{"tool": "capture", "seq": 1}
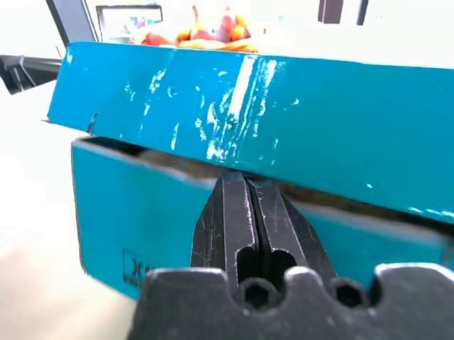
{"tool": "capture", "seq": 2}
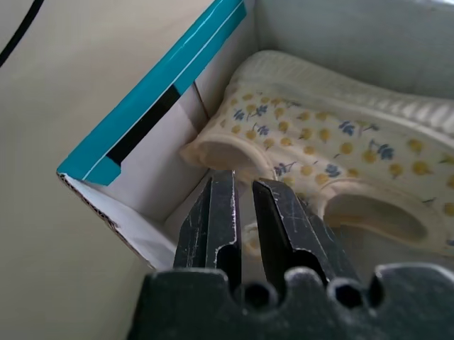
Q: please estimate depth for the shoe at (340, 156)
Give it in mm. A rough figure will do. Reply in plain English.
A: The shoe at (340, 156) lies at roughly 133 mm from the camera.
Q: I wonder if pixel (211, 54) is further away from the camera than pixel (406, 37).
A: Yes.
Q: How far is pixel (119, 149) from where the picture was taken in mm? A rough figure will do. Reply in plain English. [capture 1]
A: Pixel (119, 149) appears at a camera distance of 127 mm.
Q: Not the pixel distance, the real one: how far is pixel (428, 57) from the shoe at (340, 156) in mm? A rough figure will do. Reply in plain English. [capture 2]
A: distance from pixel (428, 57) to the shoe at (340, 156) is roughly 58 mm
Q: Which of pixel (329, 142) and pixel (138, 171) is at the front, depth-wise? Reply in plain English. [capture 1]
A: Looking at pixel (329, 142) and pixel (138, 171), the camera sits closer to pixel (329, 142).
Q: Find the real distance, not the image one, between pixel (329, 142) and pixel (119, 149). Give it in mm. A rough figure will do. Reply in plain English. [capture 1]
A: Pixel (119, 149) lies at a distance from pixel (329, 142) of about 90 mm.
